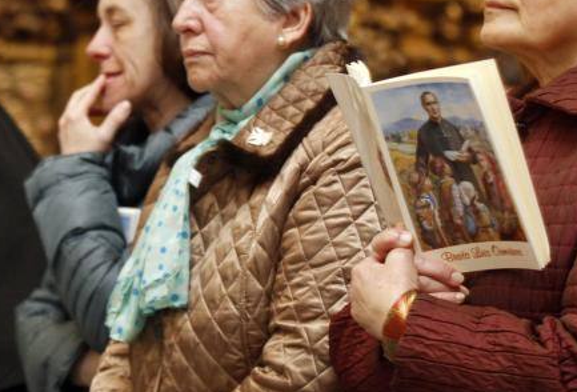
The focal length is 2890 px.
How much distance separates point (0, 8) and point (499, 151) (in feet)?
22.8

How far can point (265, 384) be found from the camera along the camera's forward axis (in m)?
4.13

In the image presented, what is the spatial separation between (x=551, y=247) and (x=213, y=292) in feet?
2.58

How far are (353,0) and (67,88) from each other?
19.0ft

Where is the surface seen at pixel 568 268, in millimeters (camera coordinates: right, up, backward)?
(357, -93, -3710)

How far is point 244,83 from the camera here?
470cm

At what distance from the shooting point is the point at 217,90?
15.6ft

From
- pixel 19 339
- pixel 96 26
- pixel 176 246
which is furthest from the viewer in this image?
pixel 96 26

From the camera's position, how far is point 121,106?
5.68 m

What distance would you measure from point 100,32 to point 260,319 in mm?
1594

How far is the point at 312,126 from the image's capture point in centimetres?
444

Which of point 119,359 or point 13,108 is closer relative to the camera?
point 119,359

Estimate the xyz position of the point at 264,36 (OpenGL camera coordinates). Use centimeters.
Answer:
(-4, 26, -466)

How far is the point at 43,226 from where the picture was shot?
17.8ft

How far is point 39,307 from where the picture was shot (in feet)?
18.4

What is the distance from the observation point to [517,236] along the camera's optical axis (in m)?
3.59

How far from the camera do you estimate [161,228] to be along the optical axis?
461 cm

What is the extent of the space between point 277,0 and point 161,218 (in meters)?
0.40

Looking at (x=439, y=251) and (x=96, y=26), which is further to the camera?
(x=96, y=26)

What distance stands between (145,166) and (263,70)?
1.02 meters

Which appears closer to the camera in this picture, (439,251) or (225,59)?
(439,251)

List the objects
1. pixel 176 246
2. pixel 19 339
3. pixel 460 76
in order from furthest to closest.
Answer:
pixel 19 339 → pixel 176 246 → pixel 460 76

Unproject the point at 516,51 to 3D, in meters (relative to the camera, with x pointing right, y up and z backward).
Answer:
(0.32, 0.20, -4.08)
